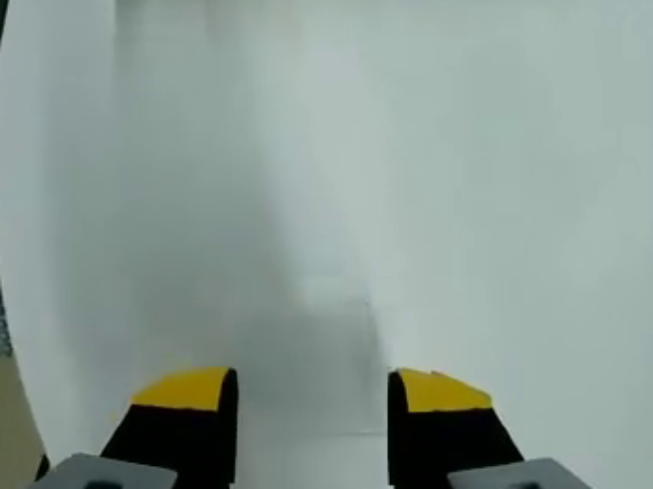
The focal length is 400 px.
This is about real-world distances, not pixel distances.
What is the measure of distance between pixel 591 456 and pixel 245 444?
169 millimetres

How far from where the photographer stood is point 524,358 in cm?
14.7

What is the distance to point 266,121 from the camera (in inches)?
5.51

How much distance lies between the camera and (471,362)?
0.145 metres

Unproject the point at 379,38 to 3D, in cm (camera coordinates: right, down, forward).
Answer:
(2.2, -8.3, 14.6)

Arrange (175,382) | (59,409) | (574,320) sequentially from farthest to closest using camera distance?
(574,320)
(59,409)
(175,382)

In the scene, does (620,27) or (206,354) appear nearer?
(206,354)

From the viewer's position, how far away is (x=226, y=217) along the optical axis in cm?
13.7

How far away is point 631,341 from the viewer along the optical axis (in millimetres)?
154

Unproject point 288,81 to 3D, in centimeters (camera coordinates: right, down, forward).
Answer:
(-1.4, -6.1, 14.1)

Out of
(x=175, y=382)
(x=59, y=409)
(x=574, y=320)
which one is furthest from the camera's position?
(x=574, y=320)

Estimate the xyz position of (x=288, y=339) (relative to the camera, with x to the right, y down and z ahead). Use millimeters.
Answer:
(-13, 34, 138)

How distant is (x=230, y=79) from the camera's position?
0.139 meters

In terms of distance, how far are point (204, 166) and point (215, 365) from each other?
7.2 centimetres

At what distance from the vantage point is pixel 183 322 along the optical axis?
0.134 m

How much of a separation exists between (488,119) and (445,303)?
0.252 ft

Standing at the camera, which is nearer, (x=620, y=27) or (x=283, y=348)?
(x=283, y=348)

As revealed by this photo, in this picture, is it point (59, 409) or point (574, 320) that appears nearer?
point (59, 409)

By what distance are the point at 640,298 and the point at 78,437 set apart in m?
0.265

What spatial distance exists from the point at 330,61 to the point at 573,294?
0.143 meters

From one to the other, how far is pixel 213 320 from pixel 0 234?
10.1 centimetres

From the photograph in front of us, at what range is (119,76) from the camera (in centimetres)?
13.4

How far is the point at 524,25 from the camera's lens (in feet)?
0.506
